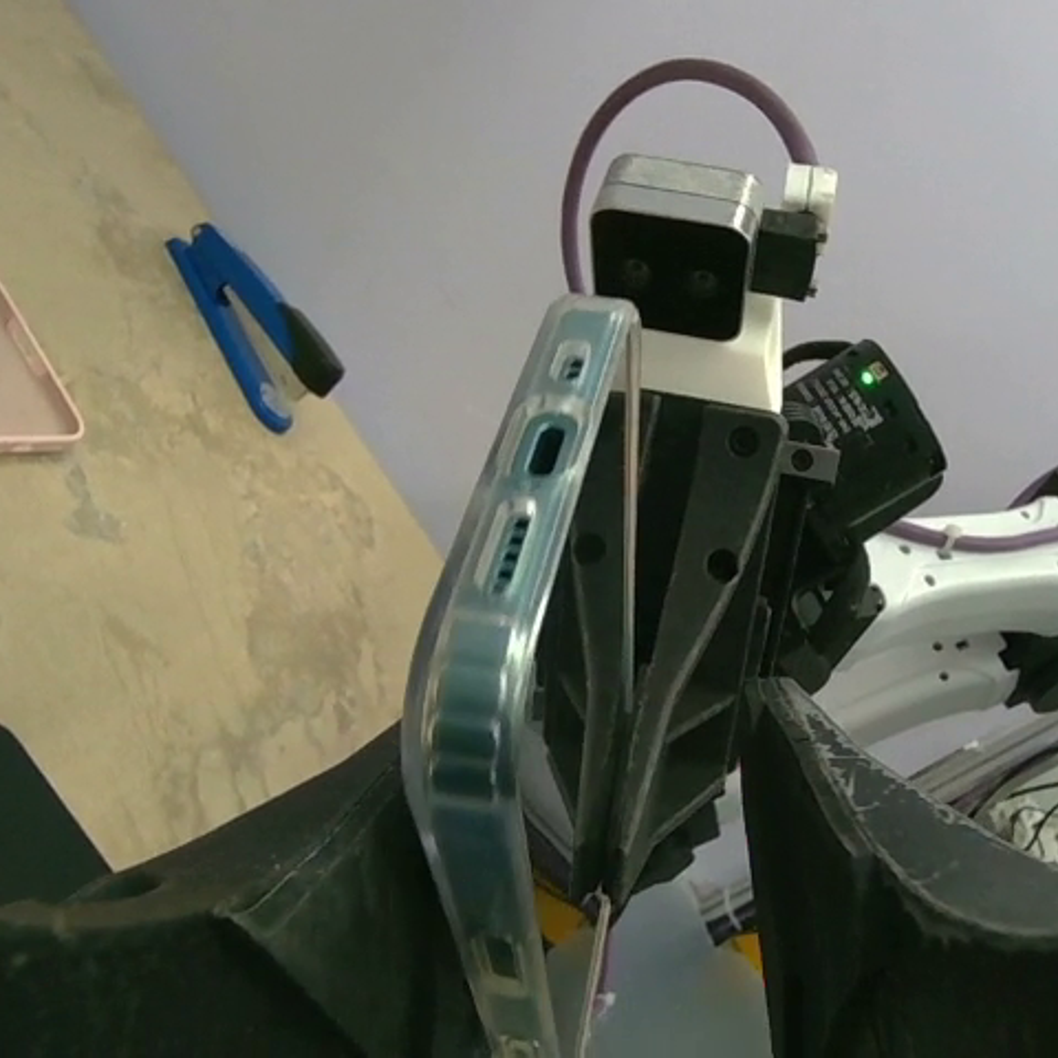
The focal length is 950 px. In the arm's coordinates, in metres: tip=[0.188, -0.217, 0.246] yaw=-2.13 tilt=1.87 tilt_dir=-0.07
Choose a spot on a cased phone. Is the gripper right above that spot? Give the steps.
Cased phone: at (499, 662)
Spot straight below the gripper: left of the image
Gap right in the image ≈ -0.030 m, after correcting for the viewing angle (in raw pixels, the point is right of the landing spot)
Gap up in the image ≈ -0.056 m
Image right, in the arm's axes = (cos(yaw), sin(yaw)) = (cos(-2.13), sin(-2.13)) = (-0.531, -0.848)
Image up, in the arm's axes = (-sin(yaw), cos(yaw)) = (0.848, -0.531)
Move = gap right · image right + gap up · image up = -0.030 · (-0.531, -0.848) + (-0.056) · (0.848, -0.531) = (-0.032, 0.055) m
New position = tip + move = (0.188, -0.217) + (-0.032, 0.055) = (0.156, -0.162) m
Distance to move = √((-0.032)² + 0.055²) = 0.064 m
Lined up (within 0.02 m)? 0.064 ≥ 0.02, so no
